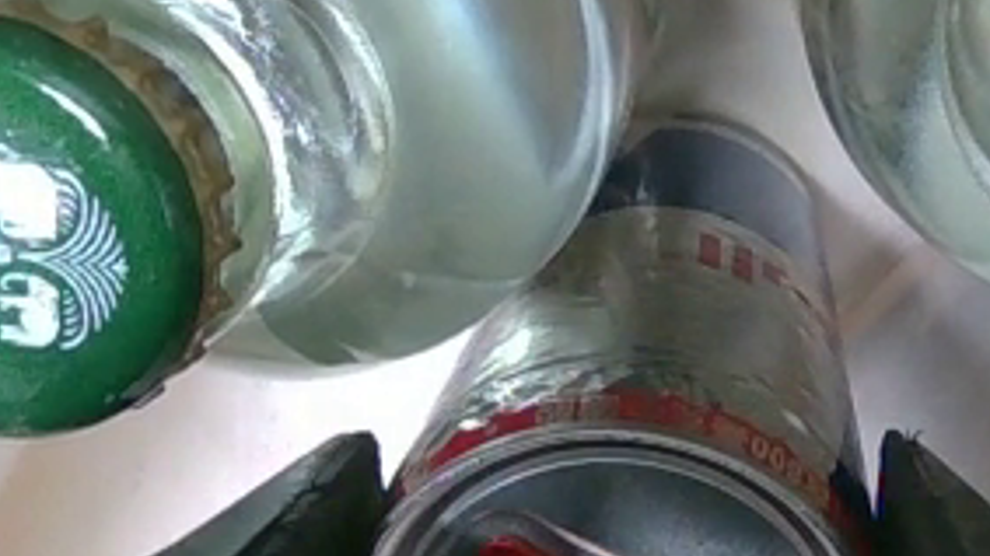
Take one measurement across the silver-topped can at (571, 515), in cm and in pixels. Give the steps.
Real span ≈ 4.5 cm
Opposite edges: (381, 535), (861, 487)
Span in pixels = sqrt((861 - 381)^2 + (535 - 487)^2) = 482 px
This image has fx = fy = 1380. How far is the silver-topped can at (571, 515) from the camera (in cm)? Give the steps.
Distance = focal length * real span / span in pixels = 1380 * 4.5 / 482 = 12.9 cm
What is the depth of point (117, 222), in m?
0.080
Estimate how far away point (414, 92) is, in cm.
11.5
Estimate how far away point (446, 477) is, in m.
0.122
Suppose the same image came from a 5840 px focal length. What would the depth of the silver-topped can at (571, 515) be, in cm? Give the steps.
Distance = focal length * real span / span in pixels = 5840 * 4.5 / 482 = 54.5 cm
